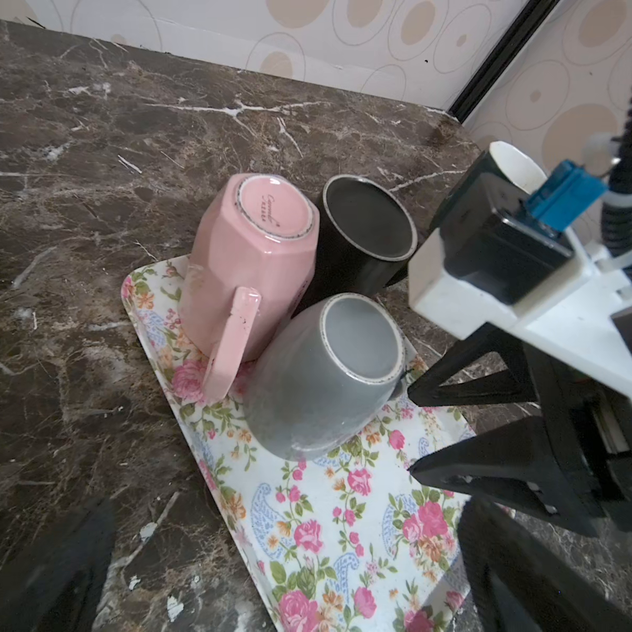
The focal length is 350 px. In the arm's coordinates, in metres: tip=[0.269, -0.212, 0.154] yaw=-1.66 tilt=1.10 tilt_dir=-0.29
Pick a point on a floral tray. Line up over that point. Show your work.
Floral tray: pixel (331, 520)
Spot straight below the gripper: (189, 549)
Error right in the picture ≈ 0.091 m
Error up in the picture ≈ 0.016 m
Picture right, in the arm's axes = (cos(yaw), sin(yaw)) = (cos(-1.66), sin(-1.66)) = (-0.089, -0.996)
Picture up, in the arm's axes = (-sin(yaw), cos(yaw)) = (0.996, -0.089)
Move = error right × picture right + error up × picture up = 0.091 × (-0.089, -0.996) + 0.016 × (0.996, -0.089) = (0.008, -0.092) m
Target = tip + move = (0.269, -0.212) + (0.008, -0.092) = (0.277, -0.304) m
Length of the move = √(0.008² + (-0.092)²) = 0.092 m
Lined up already (within 0.02 m)? 0.092 ≥ 0.02, so no
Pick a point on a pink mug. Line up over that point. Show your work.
Pink mug: pixel (249, 262)
Spot straight below the gripper: (189, 549)
Error right in the picture ≈ -0.003 m
Error up in the picture ≈ 0.119 m
Picture right, in the arm's axes = (cos(yaw), sin(yaw)) = (cos(-1.66), sin(-1.66)) = (-0.089, -0.996)
Picture up, in the arm's axes = (-sin(yaw), cos(yaw)) = (0.996, -0.089)
Move = error right × picture right + error up × picture up = -0.003 × (-0.089, -0.996) + 0.119 × (0.996, -0.089) = (0.119, -0.008) m
Target = tip + move = (0.269, -0.212) + (0.119, -0.008) = (0.388, -0.220) m
Length of the move = √(0.119² + (-0.008)²) = 0.119 m
Lined up already (within 0.02 m)? 0.119 ≥ 0.02, so no
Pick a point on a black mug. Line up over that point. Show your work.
Black mug: pixel (364, 235)
Spot straight below the gripper: (189, 549)
Error right in the picture ≈ 0.078 m
Error up in the picture ≈ 0.171 m
Picture right, in the arm's axes = (cos(yaw), sin(yaw)) = (cos(-1.66), sin(-1.66)) = (-0.089, -0.996)
Picture up, in the arm's axes = (-sin(yaw), cos(yaw)) = (0.996, -0.089)
Move = error right × picture right + error up × picture up = 0.078 × (-0.089, -0.996) + 0.171 × (0.996, -0.089) = (0.163, -0.093) m
Target = tip + move = (0.269, -0.212) + (0.163, -0.093) = (0.432, -0.305) m
Length of the move = √(0.163² + (-0.093)²) = 0.188 m
Lined up already (within 0.02 m)? 0.188 ≥ 0.02, so no
